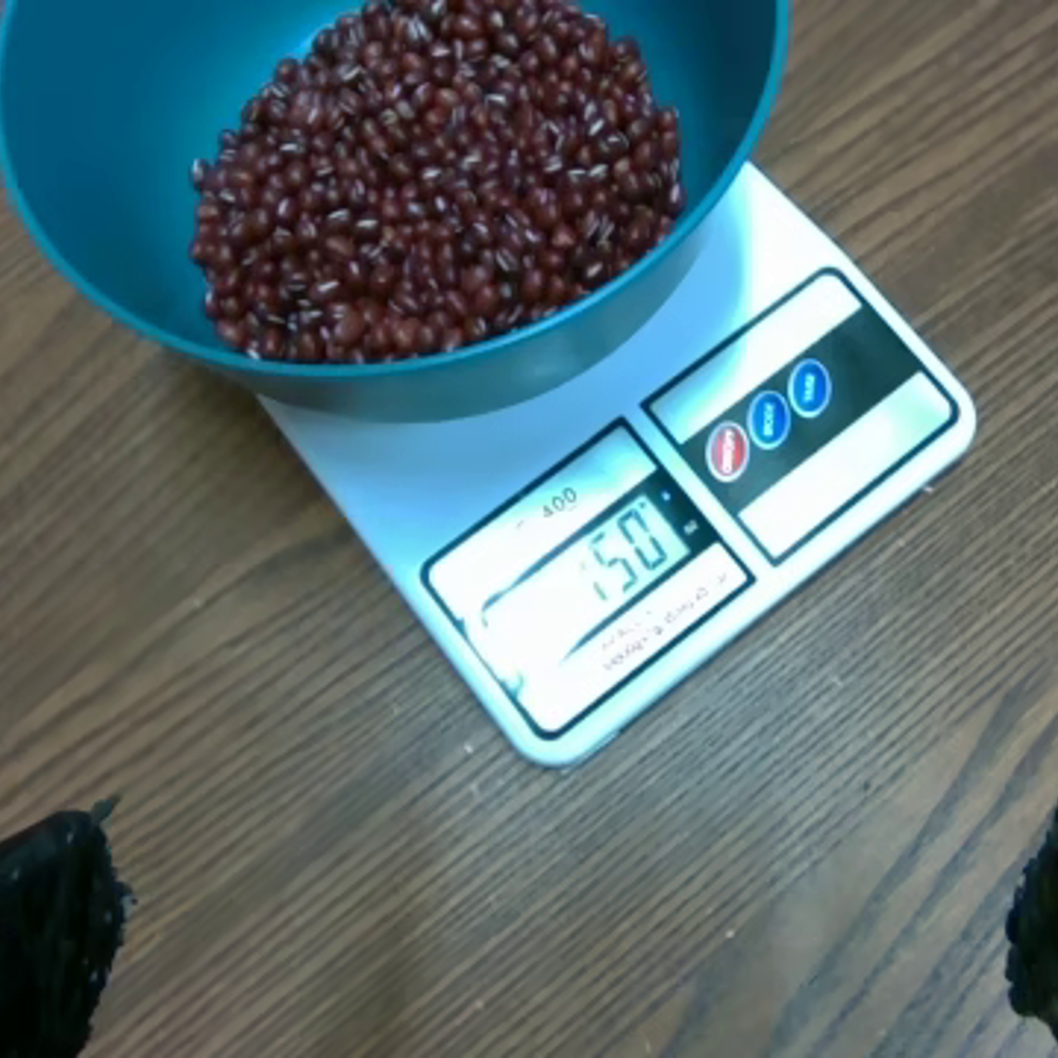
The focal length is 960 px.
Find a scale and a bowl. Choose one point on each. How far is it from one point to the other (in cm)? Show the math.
Scale: at (592, 524), depth ≈ 24.8 cm
Bowl: at (127, 77), depth ≈ 23.2 cm
Offset in the image plane ≈ 15.8 cm
Depth offset = 24.8 - 23.2 = 1.6 cm
Distance = sqrt(offset in the image plane^2 + depth offset^2) = sqrt(15.8^2 + 1.6^2) = 15.9 cm
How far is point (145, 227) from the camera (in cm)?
23.1
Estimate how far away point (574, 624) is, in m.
0.24
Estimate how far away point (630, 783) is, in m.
0.24
